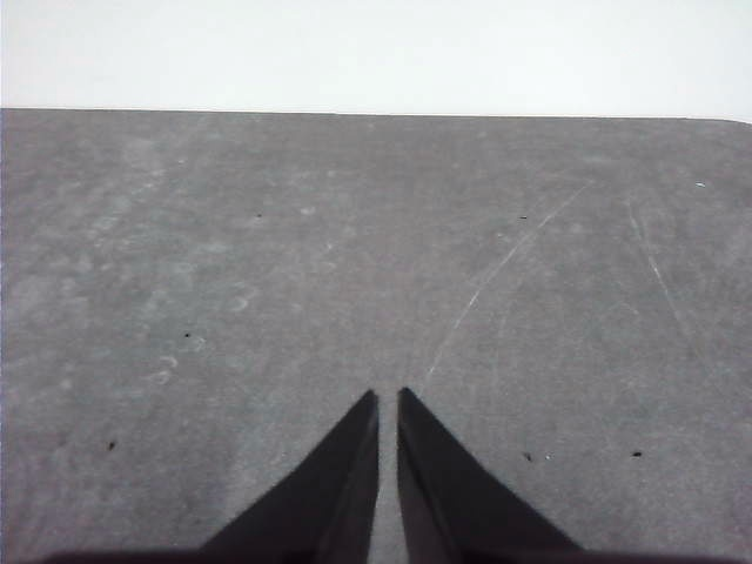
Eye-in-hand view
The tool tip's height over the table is 12 centimeters.
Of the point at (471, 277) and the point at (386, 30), the point at (386, 30) is higher.
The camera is 21 centimeters above the table.
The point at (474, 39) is 9 centimeters above the table.
